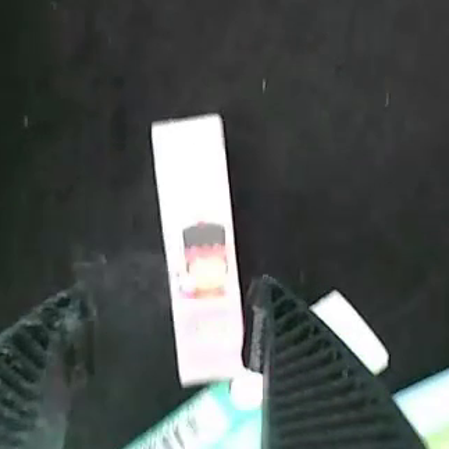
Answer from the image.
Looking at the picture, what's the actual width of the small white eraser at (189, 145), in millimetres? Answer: Roughly 16 millimetres
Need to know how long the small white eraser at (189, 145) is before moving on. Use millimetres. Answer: Roughly 63 millimetres
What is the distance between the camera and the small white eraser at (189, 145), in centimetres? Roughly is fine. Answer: Roughly 15 centimetres
